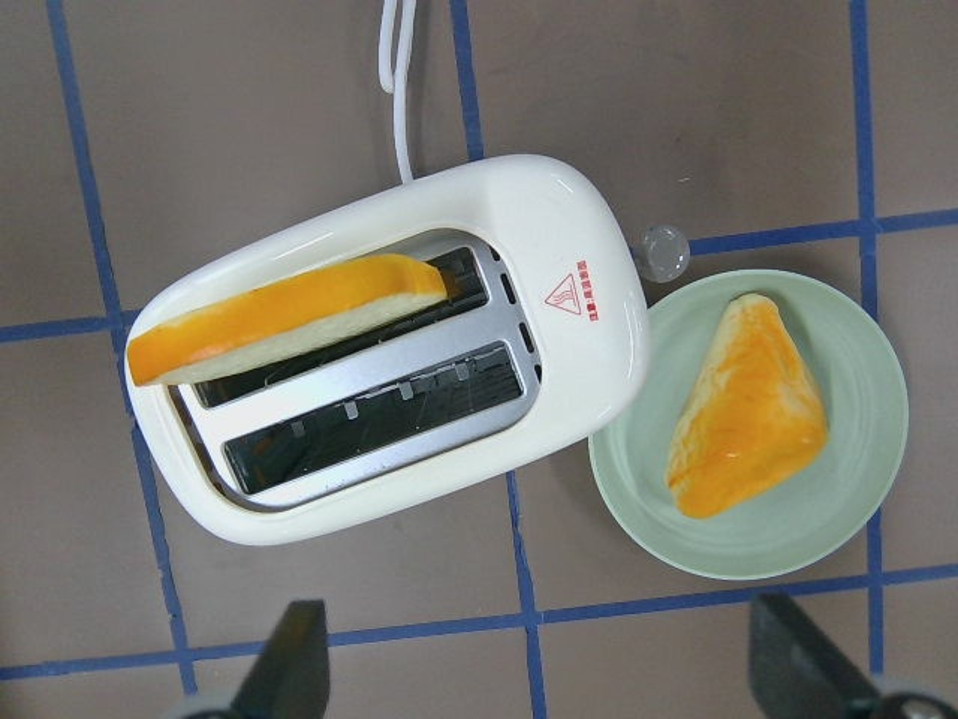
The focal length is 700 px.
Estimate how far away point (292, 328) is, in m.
0.216
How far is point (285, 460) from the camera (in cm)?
34.8
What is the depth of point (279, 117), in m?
0.427
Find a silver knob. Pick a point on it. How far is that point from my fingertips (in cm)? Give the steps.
Where the fingertips would meet: pixel (533, 610), depth ≈ 16.0 cm
Silver knob: pixel (662, 249), depth ≈ 30.2 cm
Ahead = object depth − fingertip depth = 30.2 − 16.0 = 14.2 cm
Right of the fingertips ≈ 6.6 cm
Down from the fingertips ≈ -10.5 cm
Distance = √(ahead² + right² + down²) = √(14.2² + 6.6² + (-10.5)²) = 18.9 cm
